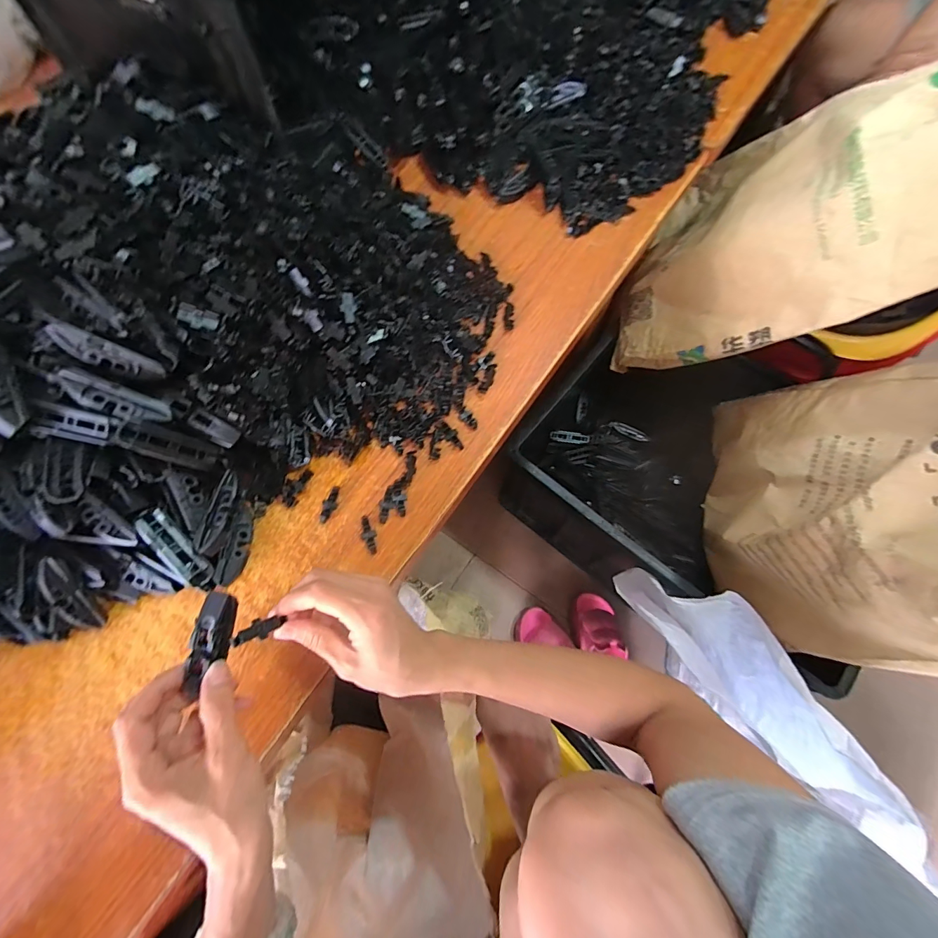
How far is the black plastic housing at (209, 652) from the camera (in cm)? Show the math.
Edges: (225, 591), (191, 702)
Actual size ~ 7.7 cm
Apparent size = sqrt((225 - 191)**2 + (702 - 591)**2) = 116 px
Focal length ~ 430 px
Distance from the camera = focal length * actual size / apparent size = 430 * 7.7 / 116 = 28.5 cm
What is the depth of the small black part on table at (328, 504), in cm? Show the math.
Edges: (337, 486), (322, 523)
Actual size ~ 3.7 cm
Apparent size = sqrt((337 - 322)**2 + (523 - 486)**2) = 40 px
Distance from the camera = focal length * actual size / apparent size = 430 * 3.7 / 40 = 39.8 cm
